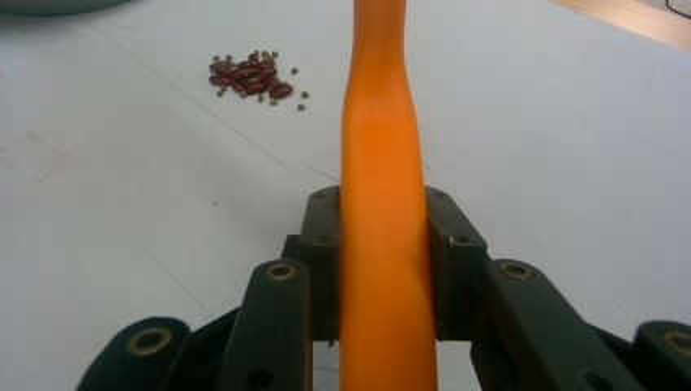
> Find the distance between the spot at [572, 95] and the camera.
Estimated at 27.0 cm.
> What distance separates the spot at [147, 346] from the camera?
About 5.5 cm from the camera.
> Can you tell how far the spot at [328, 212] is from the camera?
9.1 cm from the camera.
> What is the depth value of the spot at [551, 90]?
The camera is 27.2 cm from the spot at [551, 90].
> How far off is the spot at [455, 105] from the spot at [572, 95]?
About 9.4 cm.
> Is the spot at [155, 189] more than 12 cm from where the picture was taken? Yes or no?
Yes.
